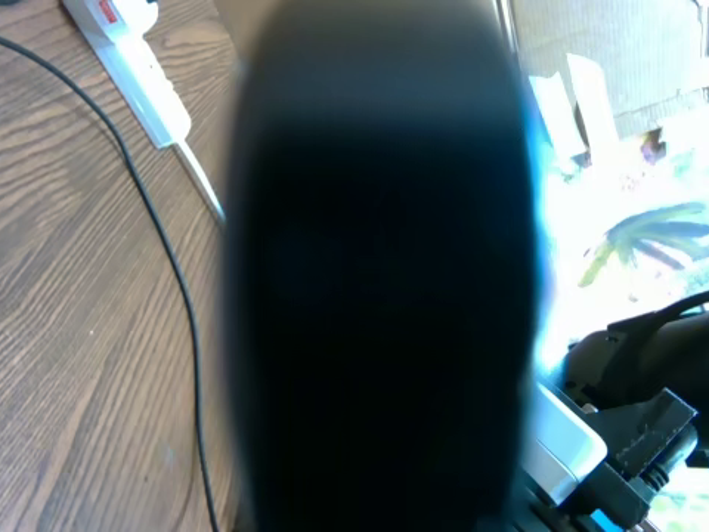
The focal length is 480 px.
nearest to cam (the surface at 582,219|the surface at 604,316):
The surface at 582,219
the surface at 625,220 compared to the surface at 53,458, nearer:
The surface at 53,458
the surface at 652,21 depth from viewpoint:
78.2 cm
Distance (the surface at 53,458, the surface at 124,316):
11.8 cm
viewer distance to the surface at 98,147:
40.4 cm
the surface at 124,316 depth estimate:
37.8 cm
